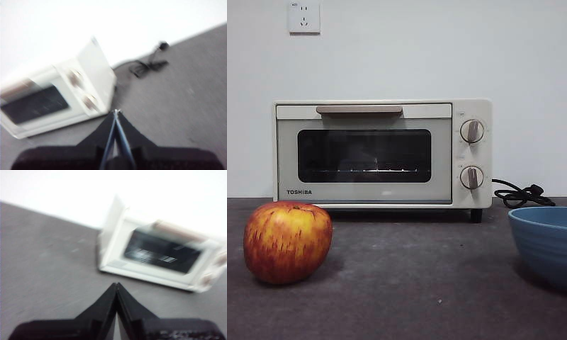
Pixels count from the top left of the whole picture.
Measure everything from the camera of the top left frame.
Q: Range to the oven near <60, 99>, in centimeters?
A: It's roughly 43.9 centimeters from the lens.
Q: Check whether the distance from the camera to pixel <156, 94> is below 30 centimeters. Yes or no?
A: No
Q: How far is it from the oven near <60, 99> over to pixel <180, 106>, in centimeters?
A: My estimate is 31.2 centimeters.
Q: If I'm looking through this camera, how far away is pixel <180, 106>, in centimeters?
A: Its depth is about 38.5 centimeters.
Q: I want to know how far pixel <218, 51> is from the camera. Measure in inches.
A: Looks like 20.7 inches.
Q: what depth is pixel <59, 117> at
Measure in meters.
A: Roughly 0.475 meters from the viewpoint.
